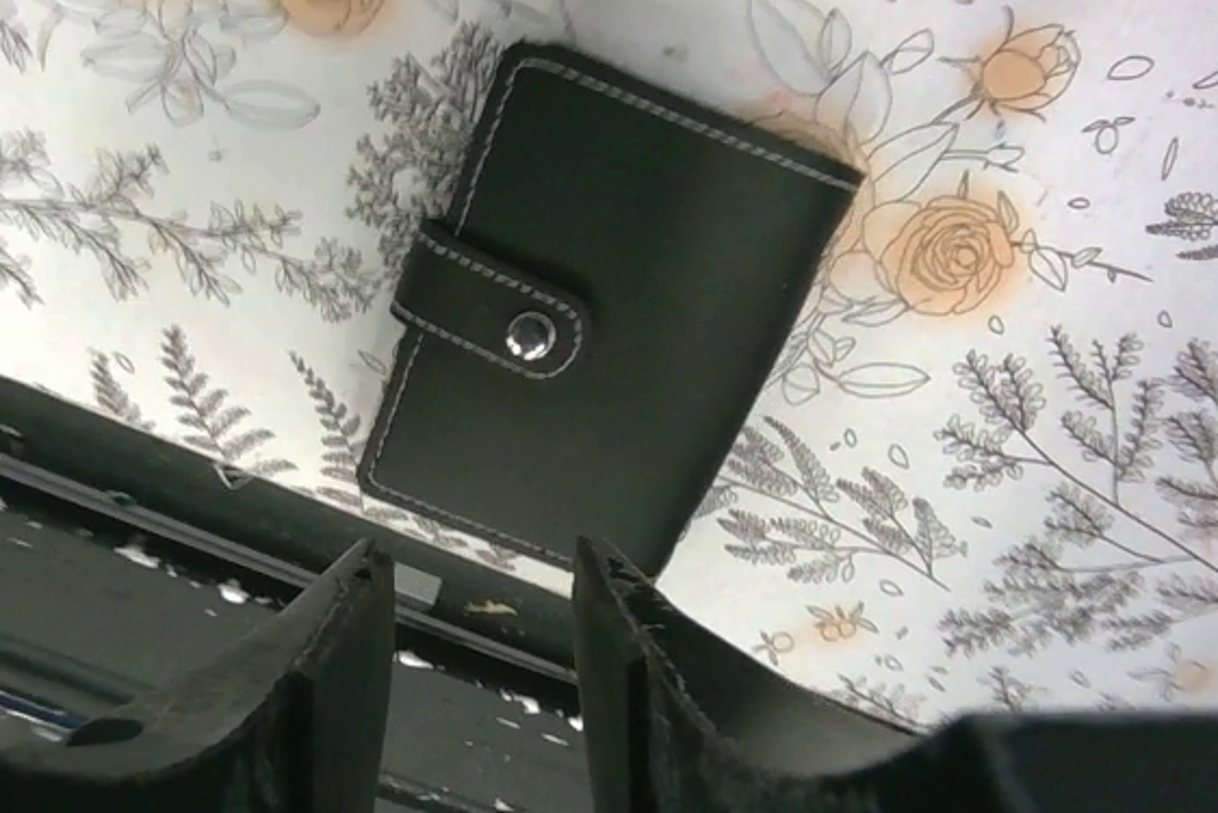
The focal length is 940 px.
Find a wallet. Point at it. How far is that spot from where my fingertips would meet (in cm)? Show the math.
Where the fingertips would meet: at (482, 560), depth ≈ 14.9 cm
Wallet: at (610, 272), depth ≈ 19.0 cm
Forward = object depth - fingertip depth = 19.0 - 14.9 = 4.1 cm
Right of the fingertips ≈ 2.6 cm
Down from the fingertips ≈ -5.3 cm
Total distance = √(forward² + right² + down²) = √(4.1² + 2.6² + (-5.3)²) = 7.2 cm
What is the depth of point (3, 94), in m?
0.200
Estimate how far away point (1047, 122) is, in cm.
19.4
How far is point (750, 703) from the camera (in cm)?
8.2
